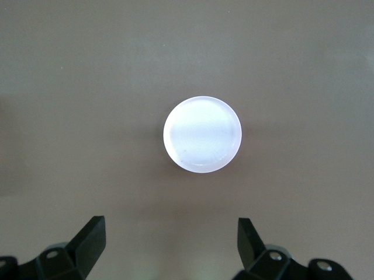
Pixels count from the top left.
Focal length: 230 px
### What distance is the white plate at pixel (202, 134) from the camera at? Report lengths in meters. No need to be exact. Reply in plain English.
From where the picture was taken, the white plate at pixel (202, 134) is about 0.55 m away.

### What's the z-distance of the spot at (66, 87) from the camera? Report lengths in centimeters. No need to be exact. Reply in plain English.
The spot at (66, 87) has a depth from the camera of 52 cm.

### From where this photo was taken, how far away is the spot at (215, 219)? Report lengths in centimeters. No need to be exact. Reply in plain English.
Along the camera's viewing axis, the spot at (215, 219) is 60 cm out.

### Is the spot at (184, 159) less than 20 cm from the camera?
No.

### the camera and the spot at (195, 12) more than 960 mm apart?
No.

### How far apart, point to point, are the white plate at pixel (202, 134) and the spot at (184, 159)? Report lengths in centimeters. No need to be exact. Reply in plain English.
From the white plate at pixel (202, 134) to the spot at (184, 159) it is 8 cm.

